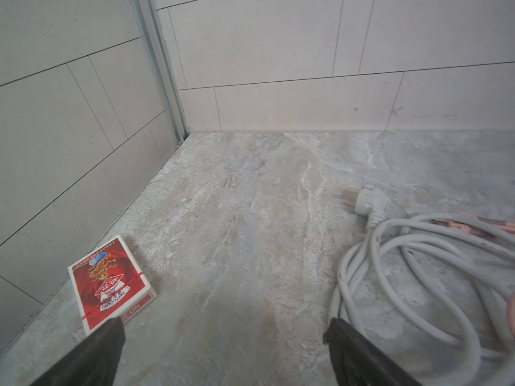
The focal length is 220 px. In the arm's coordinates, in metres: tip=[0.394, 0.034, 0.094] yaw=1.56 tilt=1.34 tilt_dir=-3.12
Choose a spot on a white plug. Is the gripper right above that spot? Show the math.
White plug: at (373, 201)
Going straight down, the gripper lands at: (245, 379)
Offset right in the picture ≈ 0.138 m
Offset up in the picture ≈ 0.123 m
Picture right, in the arm's axes = (cos(yaw), sin(yaw)) = (cos(1.56), sin(1.56)) = (0.011, 1.000)
Picture up, in the arm's axes = (-sin(yaw), cos(yaw)) = (-1.000, 0.011)
Move = offset right × picture right + offset up × picture up = 0.138 × (0.011, 1.000) + 0.123 × (-1.000, 0.011) = (-0.121, 0.139) m
Target = tip + move = (0.394, 0.034) + (-0.121, 0.139) = (0.273, 0.173) m
Distance to move = √((-0.121)² + 0.139²) = 0.184 m
Lined up (within 0.02 m)? 0.184 ≥ 0.02, so no
